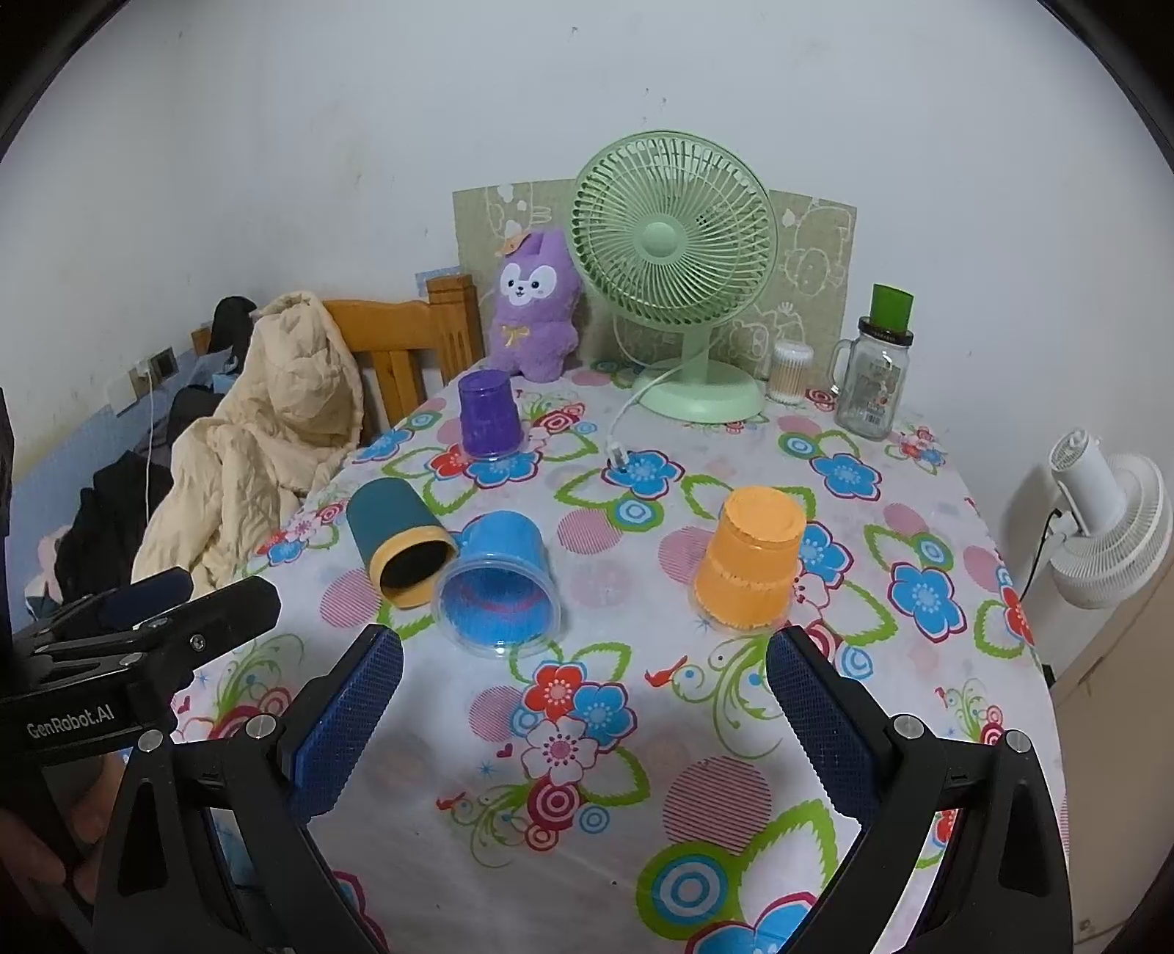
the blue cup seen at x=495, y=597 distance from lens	30 cm
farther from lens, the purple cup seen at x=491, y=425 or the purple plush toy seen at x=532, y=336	The purple plush toy
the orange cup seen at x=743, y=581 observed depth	26 cm
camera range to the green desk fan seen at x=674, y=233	35 cm
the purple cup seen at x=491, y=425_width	6 cm
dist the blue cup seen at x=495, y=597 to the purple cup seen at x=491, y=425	20 cm
